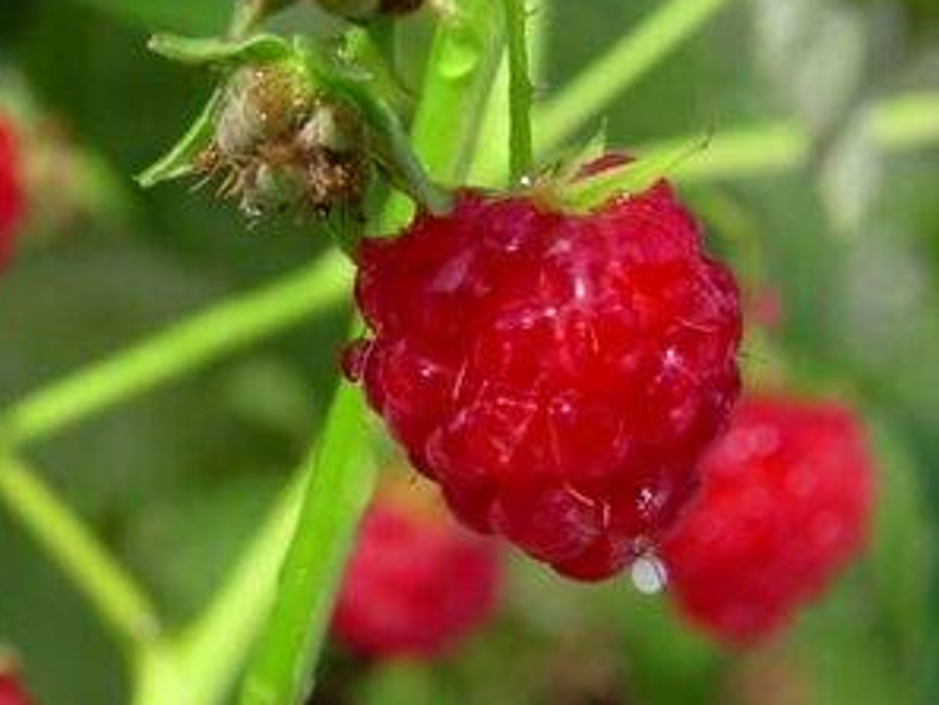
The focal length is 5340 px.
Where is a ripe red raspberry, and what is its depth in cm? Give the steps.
Position in the image: (551, 368)
Edges: (390, 238), (693, 482)
Apparent size = √((693 − 390)² + (482 − 238)²) = 389 px
Physical size ≈ 1.8 cm
Depth = focal length × physical size / apparent size = 5340 × 1.8 / 389 = 24.7 cm
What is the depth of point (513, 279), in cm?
24.6
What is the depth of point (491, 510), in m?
0.248
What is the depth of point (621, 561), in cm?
24.6
